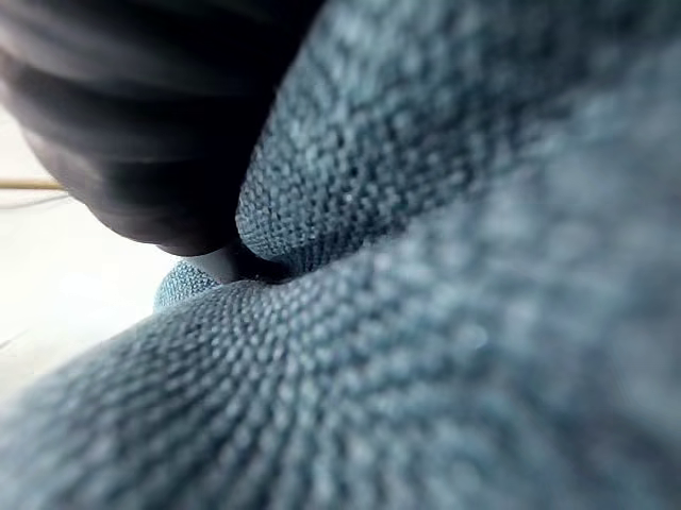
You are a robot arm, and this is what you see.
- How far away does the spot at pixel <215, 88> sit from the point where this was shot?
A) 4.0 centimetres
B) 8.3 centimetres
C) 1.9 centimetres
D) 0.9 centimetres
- A
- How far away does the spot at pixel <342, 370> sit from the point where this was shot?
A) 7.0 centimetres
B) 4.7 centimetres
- A
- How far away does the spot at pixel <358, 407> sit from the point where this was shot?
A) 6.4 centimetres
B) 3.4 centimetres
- A
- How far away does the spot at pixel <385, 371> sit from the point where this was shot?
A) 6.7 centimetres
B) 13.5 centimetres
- A
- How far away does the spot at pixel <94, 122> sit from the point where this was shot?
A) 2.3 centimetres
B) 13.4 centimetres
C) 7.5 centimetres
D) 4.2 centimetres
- C
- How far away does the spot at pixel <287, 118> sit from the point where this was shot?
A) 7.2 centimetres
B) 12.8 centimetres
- A
